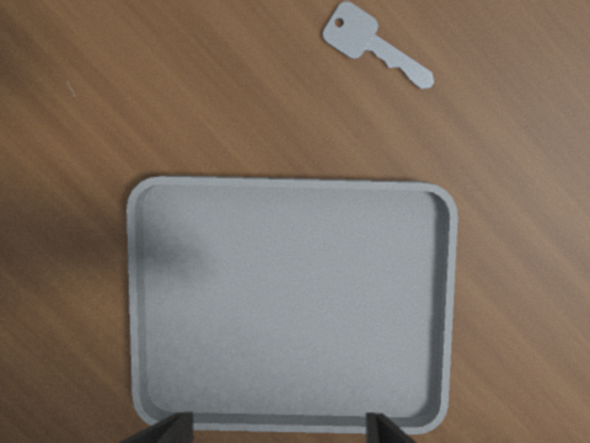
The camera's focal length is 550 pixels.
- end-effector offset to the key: right 0.9 inches, up 4.4 inches, forward 4.7 inches
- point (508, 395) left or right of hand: right
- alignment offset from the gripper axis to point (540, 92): right 3.9 inches, up 3.6 inches
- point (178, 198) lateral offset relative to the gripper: left 2.3 inches
